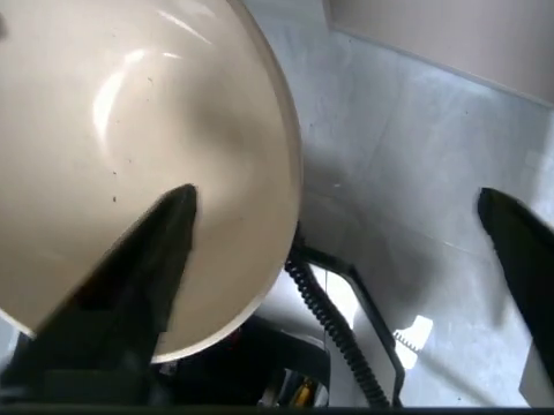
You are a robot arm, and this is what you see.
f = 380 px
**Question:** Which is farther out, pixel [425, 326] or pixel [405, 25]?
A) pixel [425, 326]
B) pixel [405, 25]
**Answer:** A)

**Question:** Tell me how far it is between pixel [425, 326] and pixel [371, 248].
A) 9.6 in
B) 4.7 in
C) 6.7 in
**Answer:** C)

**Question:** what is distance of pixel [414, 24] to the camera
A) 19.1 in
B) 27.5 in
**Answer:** A)

